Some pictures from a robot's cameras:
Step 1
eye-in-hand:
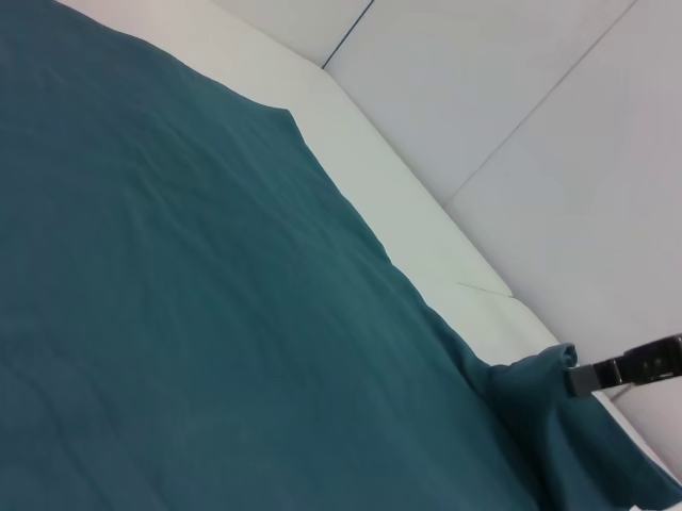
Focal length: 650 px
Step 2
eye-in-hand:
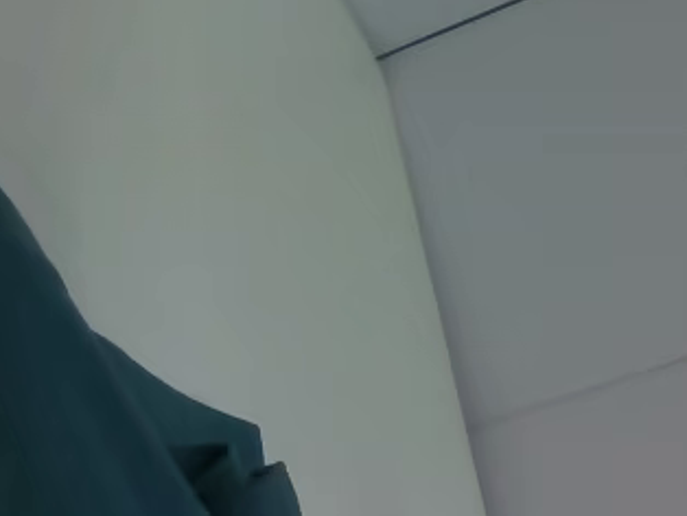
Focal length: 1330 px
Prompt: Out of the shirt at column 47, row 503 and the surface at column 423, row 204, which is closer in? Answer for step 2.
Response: the shirt at column 47, row 503

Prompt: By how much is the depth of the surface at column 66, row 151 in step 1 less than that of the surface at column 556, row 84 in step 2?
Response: 27.3 in

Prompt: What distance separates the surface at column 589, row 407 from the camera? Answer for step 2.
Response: 37.9 in

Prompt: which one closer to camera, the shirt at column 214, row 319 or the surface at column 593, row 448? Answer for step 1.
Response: the shirt at column 214, row 319

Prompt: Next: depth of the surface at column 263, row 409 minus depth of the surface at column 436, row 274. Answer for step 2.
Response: -19.8 in

